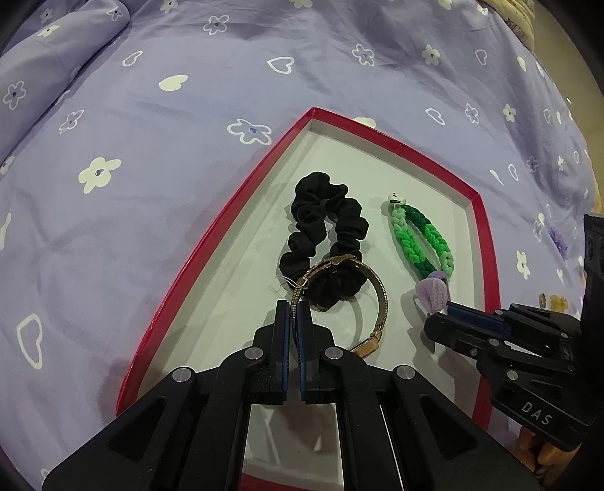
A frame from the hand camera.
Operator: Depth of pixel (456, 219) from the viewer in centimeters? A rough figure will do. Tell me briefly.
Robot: The camera is 20 centimeters from pixel (456, 219).
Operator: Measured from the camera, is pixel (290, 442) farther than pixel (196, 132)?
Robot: No
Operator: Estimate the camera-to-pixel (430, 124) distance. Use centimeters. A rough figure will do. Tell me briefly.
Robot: That's 26 centimeters.
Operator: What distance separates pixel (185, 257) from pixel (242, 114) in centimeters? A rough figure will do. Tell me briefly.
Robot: About 15 centimeters apart.
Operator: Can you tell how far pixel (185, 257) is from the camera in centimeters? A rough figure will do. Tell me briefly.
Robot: The camera is 13 centimeters from pixel (185, 257).
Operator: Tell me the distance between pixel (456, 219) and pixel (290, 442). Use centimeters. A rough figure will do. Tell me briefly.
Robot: I'd say 25 centimeters.
